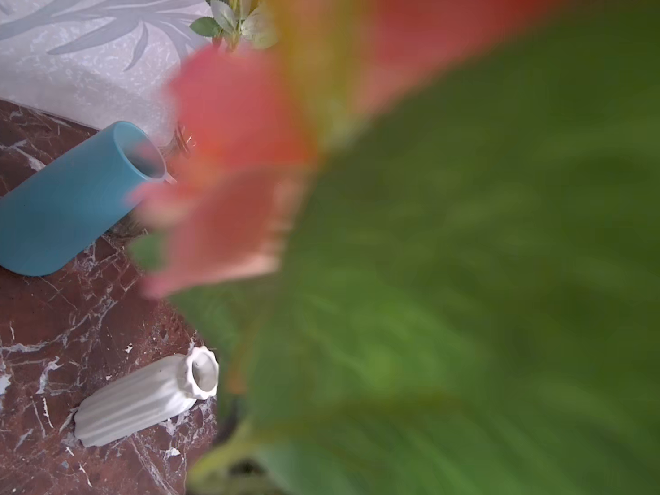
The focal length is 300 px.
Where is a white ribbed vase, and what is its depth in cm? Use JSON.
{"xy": [152, 394], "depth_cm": 31.4}
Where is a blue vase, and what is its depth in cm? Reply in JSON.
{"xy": [54, 215], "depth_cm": 32.5}
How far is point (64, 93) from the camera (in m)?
0.524
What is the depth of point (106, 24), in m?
0.459
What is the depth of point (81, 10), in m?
0.424
